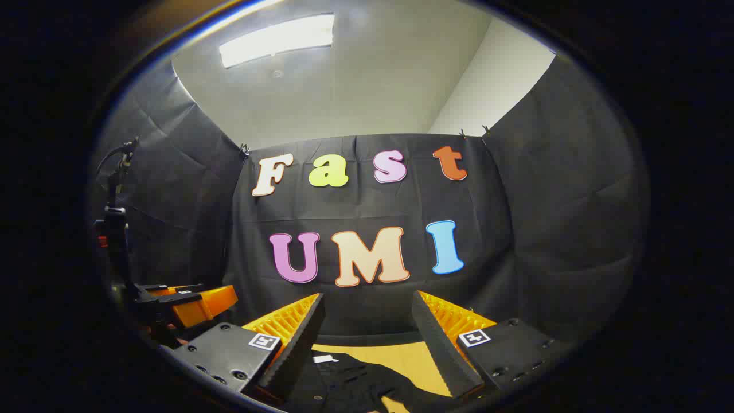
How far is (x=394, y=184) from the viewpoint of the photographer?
100.8cm

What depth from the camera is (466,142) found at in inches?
41.83

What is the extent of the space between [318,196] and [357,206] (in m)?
0.225

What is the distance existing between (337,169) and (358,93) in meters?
1.466

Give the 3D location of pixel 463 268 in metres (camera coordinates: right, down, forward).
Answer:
(0.501, 0.248, 0.823)

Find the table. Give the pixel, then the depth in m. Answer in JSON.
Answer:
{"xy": [413, 359], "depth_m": 0.507}

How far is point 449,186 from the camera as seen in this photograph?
38.09 inches

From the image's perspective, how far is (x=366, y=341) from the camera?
77.3 cm

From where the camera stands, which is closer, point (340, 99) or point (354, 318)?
point (354, 318)

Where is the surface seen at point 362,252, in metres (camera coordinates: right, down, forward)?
(-0.002, 0.151, 0.894)

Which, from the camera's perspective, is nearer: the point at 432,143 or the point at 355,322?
the point at 355,322

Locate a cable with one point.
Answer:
[106,157]

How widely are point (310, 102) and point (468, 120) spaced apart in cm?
175.4

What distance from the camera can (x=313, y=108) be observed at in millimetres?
1808

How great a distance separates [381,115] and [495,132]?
5.212ft

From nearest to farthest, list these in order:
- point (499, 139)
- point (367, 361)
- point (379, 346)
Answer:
point (367, 361)
point (379, 346)
point (499, 139)

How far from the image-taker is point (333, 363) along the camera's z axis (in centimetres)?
51.0

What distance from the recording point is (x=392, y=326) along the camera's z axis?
792 mm

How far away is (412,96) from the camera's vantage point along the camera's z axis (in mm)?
1700
